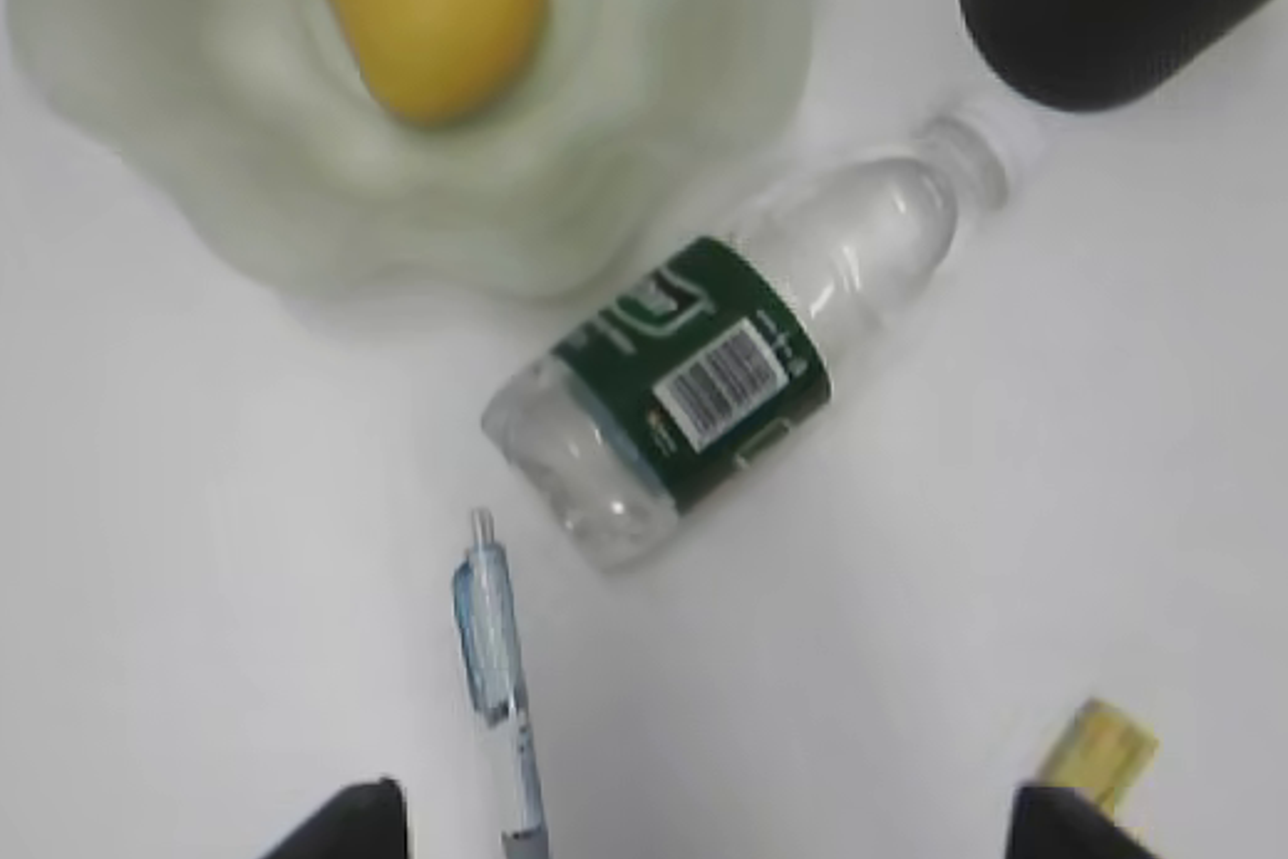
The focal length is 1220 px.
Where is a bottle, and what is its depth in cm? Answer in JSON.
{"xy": [658, 403], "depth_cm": 30.6}
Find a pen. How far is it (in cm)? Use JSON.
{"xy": [487, 619], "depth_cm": 34.8}
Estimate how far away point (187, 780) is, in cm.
34.4
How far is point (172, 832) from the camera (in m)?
0.342
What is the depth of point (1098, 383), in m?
0.378
